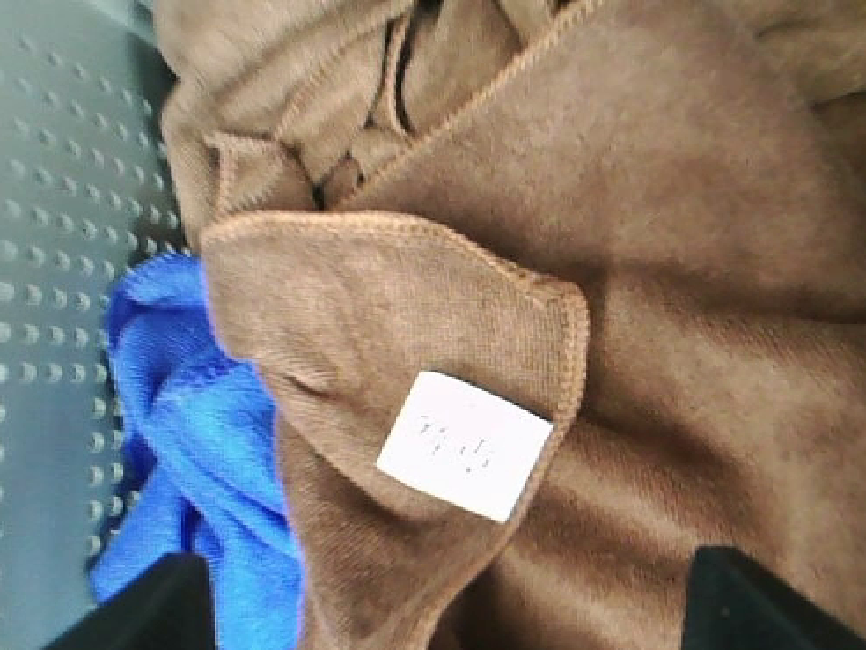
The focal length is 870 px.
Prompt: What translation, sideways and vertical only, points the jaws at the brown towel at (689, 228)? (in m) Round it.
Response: 0.06 right, then 0.03 up

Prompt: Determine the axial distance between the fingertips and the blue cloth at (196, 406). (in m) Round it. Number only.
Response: 0.11

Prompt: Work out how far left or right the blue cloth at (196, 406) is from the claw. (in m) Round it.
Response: 0.06 left

